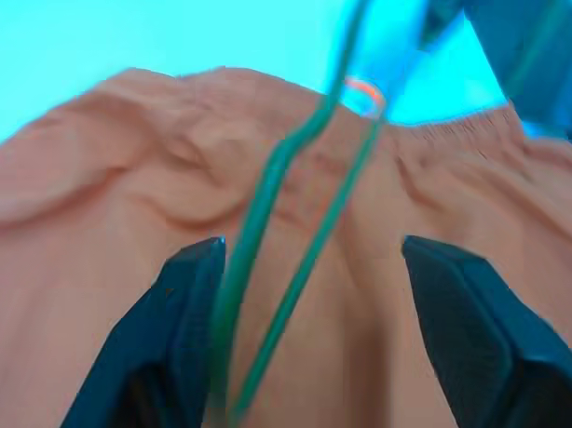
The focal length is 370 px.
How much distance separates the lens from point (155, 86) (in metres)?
0.19

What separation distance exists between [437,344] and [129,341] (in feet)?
0.21

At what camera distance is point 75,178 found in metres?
0.18

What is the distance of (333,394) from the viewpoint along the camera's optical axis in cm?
12.7

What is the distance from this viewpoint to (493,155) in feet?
0.71

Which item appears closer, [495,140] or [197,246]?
[197,246]

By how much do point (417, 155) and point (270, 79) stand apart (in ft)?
0.32

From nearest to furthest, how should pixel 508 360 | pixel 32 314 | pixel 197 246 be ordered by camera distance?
pixel 508 360 < pixel 197 246 < pixel 32 314

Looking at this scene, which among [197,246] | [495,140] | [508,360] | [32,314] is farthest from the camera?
[495,140]

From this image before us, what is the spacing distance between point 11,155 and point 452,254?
21.8 centimetres

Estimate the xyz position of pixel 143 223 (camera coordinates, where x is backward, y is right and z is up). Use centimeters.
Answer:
(-18.8, -7.2, -0.5)

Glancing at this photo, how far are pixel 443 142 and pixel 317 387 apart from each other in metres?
0.17

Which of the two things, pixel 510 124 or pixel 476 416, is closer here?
pixel 476 416

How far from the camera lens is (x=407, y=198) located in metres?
0.19

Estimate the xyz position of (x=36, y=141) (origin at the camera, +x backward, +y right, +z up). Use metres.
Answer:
(-0.195, -0.133, 0.039)

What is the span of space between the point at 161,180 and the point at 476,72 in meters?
0.26

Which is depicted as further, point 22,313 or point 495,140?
point 495,140

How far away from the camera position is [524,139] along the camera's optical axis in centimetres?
22.0

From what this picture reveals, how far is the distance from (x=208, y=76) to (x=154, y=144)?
48 millimetres

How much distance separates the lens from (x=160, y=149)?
0.20 meters

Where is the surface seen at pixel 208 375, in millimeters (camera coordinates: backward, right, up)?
(-78, -16, -34)

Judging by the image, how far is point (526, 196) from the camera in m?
0.19

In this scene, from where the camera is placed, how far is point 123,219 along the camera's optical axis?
18.6 centimetres
